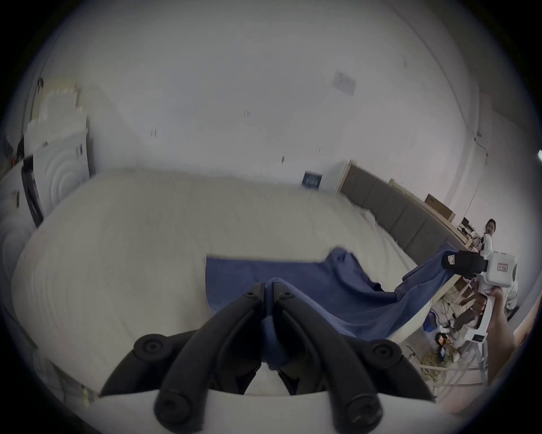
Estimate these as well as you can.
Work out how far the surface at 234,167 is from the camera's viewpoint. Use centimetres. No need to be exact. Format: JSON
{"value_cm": 111}
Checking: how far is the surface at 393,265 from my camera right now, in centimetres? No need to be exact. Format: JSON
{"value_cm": 62}
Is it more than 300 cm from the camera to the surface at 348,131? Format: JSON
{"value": false}
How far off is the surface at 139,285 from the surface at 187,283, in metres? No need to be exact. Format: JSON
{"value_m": 0.14}
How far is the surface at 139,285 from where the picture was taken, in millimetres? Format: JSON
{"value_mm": 293}
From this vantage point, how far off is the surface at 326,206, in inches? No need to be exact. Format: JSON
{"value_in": 40}
